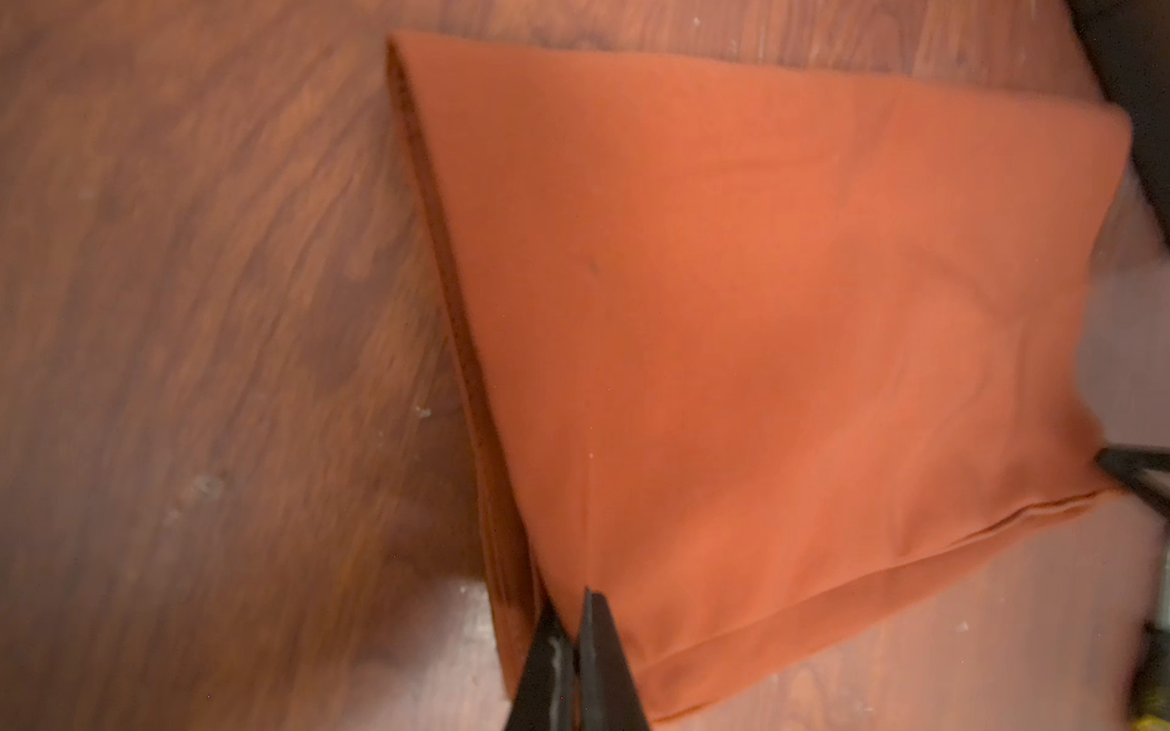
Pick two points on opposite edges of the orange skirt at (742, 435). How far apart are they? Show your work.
Real size ~ 19.9 cm
Edge pixels: (730, 695), (761, 68)
Size in pixels = sqrt((761 - 730)**2 + (695 - 68)**2) = 628 px
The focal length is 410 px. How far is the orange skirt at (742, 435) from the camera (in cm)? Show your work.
Depth = focal length * real size / size in pixels = 410 * 19.9 / 628 = 13.0 cm
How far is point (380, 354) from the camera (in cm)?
10.0
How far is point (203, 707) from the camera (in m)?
0.087
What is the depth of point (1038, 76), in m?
0.250
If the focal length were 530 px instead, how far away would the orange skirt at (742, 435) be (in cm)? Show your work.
Depth = focal length * real size / size in pixels = 530 * 19.9 / 628 = 16.8 cm
